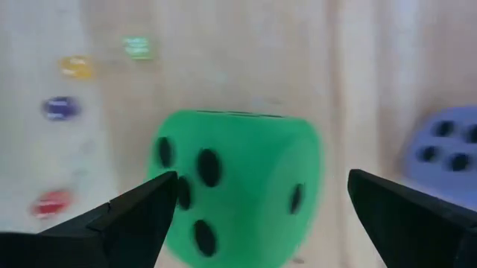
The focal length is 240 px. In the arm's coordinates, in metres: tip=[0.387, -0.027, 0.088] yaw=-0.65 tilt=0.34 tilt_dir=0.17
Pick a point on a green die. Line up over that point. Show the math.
Green die: at (136, 43)
Where the gripper would land: (229, 150)
Offset right in the image ≈ -0.065 m
Offset up in the image ≈ 0.077 m
Image right, in the arm's axes = (cos(yaw), sin(yaw)) = (cos(-0.65), sin(-0.65)) = (0.796, -0.605)
Image up, in the arm's axes = (-sin(yaw), cos(yaw)) = (0.605, 0.796)
Move = offset right × image right + offset up × image up = -0.065 × (0.796, -0.605) + 0.077 × (0.605, 0.796) = (-0.005, 0.101) m
Target = tip + move = (0.387, -0.027) + (-0.005, 0.101) = (0.382, 0.074) m
Distance to move = √((-0.005)² + 0.101²) = 0.101 m
Lined up before the move (within 0.02 m)? 0.101 ≥ 0.02, so no
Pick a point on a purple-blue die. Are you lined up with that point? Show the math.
Purple-blue die: at (60, 106)
Where the gripper would land: (229, 150)
Offset right in the image ≈ -0.115 m
Offset up in the image ≈ 0.033 m
Image right, in the arm's axes = (cos(yaw), sin(yaw)) = (cos(-0.65), sin(-0.65)) = (0.796, -0.605)
Image up, in the arm's axes = (-sin(yaw), cos(yaw)) = (0.605, 0.796)
Move = offset right × image right + offset up × image up = -0.115 × (0.796, -0.605) + 0.033 × (0.605, 0.796) = (-0.072, 0.096) m
Target = tip + move = (0.387, -0.027) + (-0.072, 0.096) = (0.315, 0.069) m
Distance to move = √((-0.072)² + 0.096²) = 0.120 m
Lined up (within 0.02 m)? 0.120 ≥ 0.02, so no
